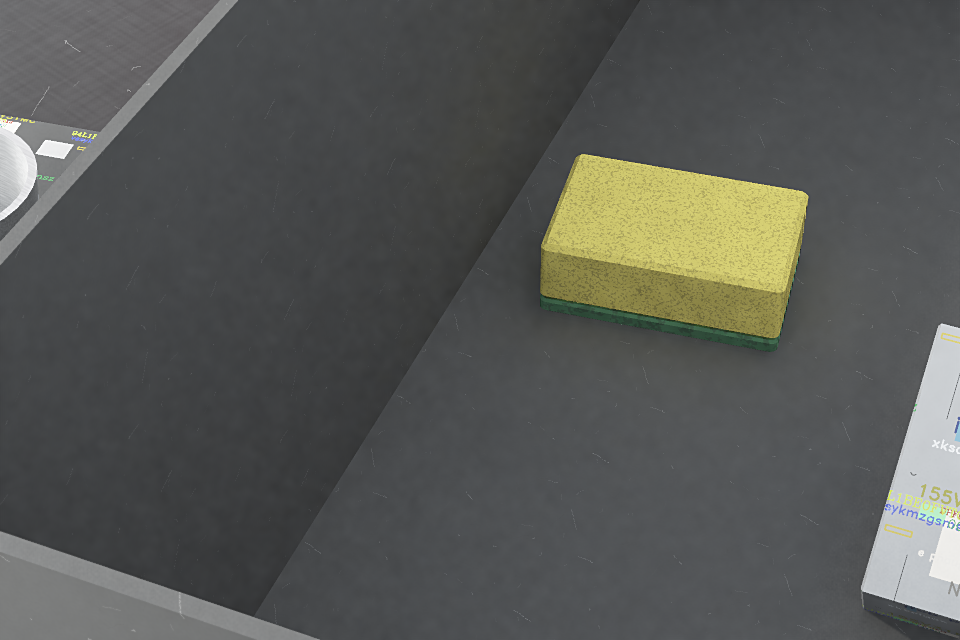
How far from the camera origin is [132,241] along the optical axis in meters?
0.474

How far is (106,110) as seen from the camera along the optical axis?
2.707 ft

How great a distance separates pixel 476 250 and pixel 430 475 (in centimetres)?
11.4

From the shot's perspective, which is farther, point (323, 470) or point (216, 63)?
point (323, 470)

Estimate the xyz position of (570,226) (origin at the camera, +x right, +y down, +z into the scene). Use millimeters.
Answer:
(34, -35, 713)

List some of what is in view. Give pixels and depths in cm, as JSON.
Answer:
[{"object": "sponge", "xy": [673, 251], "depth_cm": 70.2}]

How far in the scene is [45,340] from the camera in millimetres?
447

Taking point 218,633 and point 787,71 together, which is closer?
point 218,633

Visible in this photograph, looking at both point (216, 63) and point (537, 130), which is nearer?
point (216, 63)

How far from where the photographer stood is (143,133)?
18.30 inches

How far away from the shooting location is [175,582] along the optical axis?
1.820 feet

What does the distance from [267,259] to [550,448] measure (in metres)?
0.160

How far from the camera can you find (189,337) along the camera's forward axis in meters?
0.520

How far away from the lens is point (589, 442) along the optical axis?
26.66 inches

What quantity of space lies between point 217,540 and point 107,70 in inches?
13.13

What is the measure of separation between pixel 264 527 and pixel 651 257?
182 millimetres

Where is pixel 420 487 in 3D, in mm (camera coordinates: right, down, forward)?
(-20, 58, 662)

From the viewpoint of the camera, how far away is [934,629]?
61.3cm
